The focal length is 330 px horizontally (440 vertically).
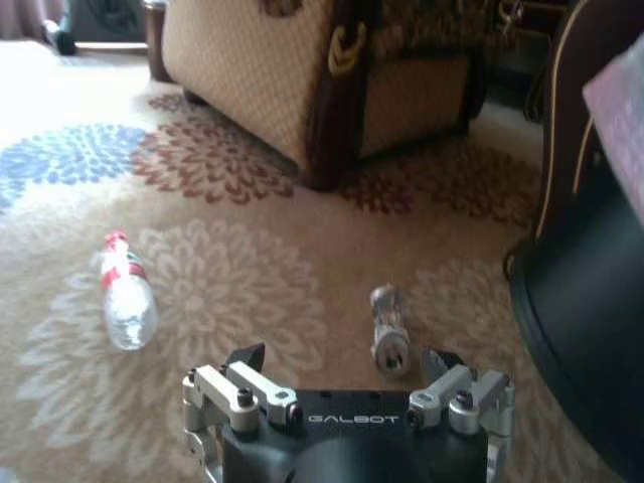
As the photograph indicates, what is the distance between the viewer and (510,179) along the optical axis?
1090 millimetres

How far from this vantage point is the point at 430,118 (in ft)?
3.75

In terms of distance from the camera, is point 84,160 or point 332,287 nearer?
point 332,287

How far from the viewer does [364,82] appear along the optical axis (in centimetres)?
84.2

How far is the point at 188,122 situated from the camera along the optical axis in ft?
3.71

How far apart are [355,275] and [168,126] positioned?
2.659ft

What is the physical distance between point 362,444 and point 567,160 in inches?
25.04

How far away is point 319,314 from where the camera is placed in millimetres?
552

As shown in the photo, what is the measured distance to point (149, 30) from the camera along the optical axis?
1368 millimetres

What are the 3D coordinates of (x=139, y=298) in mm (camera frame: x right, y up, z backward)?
(-271, -57, -471)

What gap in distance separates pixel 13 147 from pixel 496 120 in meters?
1.89

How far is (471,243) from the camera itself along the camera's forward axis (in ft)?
2.54

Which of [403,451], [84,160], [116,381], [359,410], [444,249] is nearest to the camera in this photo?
[403,451]

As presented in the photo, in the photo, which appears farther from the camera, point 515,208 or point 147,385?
point 515,208

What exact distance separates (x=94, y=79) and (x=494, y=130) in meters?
1.76

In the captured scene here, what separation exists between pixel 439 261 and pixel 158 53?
133.7 cm

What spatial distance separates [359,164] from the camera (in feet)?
3.41

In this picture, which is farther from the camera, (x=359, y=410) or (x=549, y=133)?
(x=549, y=133)

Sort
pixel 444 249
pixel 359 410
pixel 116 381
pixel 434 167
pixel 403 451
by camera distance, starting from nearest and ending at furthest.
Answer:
pixel 403 451, pixel 359 410, pixel 116 381, pixel 444 249, pixel 434 167

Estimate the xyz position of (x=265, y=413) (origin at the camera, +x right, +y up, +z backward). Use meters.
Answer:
(-0.024, -0.048, -0.126)

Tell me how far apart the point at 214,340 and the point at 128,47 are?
1941 mm

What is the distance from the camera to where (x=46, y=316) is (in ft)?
1.60

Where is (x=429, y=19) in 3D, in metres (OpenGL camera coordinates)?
(0.272, 0.449, -0.863)
